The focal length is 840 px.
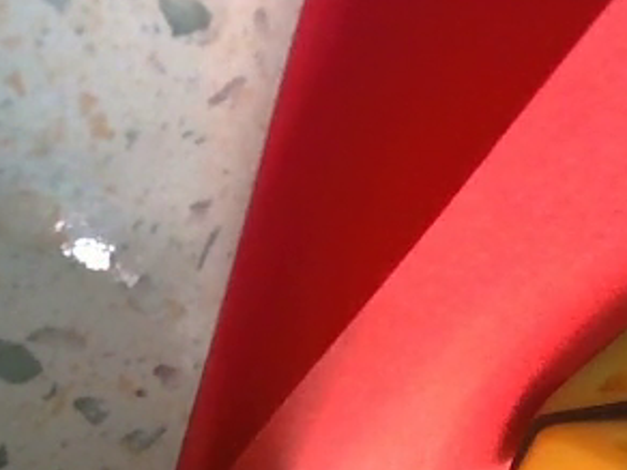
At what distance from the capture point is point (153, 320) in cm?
6.5

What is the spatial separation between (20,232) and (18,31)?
0.043 feet

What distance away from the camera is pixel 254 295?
0.072m

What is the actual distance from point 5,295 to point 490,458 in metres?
0.093

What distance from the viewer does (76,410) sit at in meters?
0.063

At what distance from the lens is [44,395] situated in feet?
0.197

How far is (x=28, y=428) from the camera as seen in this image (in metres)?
0.060

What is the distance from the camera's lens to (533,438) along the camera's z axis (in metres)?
0.128

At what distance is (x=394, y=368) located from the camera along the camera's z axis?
92 mm

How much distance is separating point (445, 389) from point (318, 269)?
3.8 cm

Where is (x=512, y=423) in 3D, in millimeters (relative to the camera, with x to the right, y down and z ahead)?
(30, 29, 128)

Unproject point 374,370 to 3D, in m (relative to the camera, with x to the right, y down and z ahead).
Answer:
(0.006, 0.014, 0.089)

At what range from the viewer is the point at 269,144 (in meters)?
0.066

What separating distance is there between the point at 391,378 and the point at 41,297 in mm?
47

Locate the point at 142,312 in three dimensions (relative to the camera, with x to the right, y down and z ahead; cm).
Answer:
(-1.3, 0.6, 6.4)

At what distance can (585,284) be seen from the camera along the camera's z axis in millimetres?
117

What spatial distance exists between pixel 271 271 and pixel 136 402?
0.016 metres
